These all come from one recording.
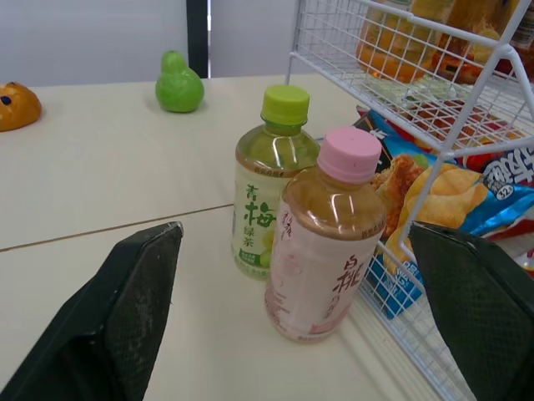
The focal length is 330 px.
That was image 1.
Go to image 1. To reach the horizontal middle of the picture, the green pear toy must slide right.
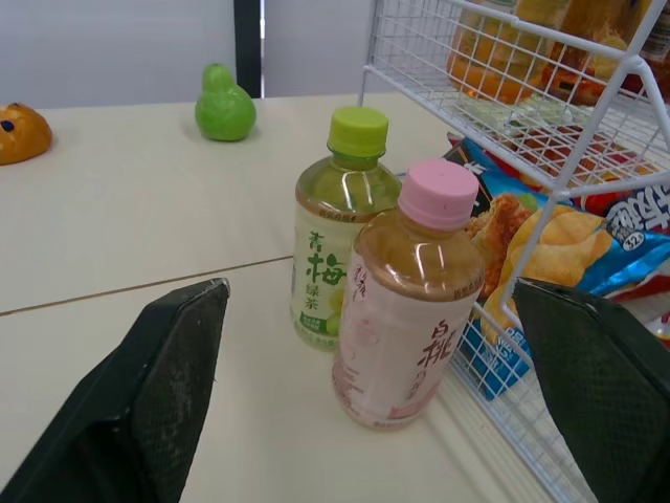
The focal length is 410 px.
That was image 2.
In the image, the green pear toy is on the left.
